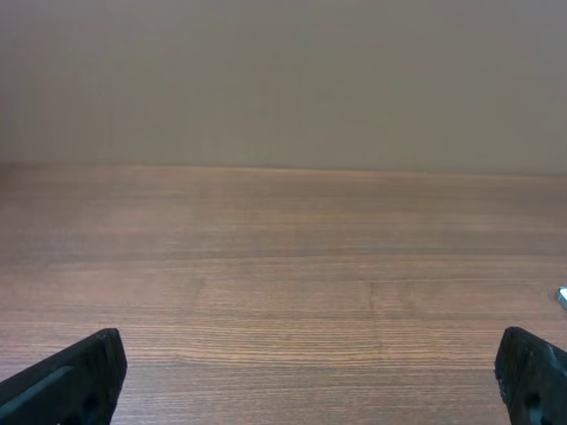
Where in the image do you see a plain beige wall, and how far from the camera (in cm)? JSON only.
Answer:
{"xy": [289, 71], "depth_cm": 56.7}

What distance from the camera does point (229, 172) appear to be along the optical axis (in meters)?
0.62

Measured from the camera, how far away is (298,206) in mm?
527

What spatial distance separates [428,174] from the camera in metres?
0.62

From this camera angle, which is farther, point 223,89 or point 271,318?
point 223,89

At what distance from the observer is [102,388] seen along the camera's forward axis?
88 millimetres

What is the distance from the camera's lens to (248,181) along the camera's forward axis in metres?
0.60

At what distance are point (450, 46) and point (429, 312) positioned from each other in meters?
0.40

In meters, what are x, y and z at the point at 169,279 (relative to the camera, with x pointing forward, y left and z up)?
(0.394, 0.113, -0.067)

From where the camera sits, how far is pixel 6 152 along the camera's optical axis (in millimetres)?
659

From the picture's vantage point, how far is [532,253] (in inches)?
16.65

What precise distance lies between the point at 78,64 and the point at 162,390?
50.4 centimetres

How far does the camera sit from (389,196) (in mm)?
551

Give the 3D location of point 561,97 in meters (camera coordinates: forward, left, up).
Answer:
(0.559, -0.433, 0.180)

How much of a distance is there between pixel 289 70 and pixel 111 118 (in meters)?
0.29

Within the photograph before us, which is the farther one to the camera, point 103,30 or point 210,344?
point 103,30

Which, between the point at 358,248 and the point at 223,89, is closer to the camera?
the point at 358,248

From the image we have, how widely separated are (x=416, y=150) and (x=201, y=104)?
351mm
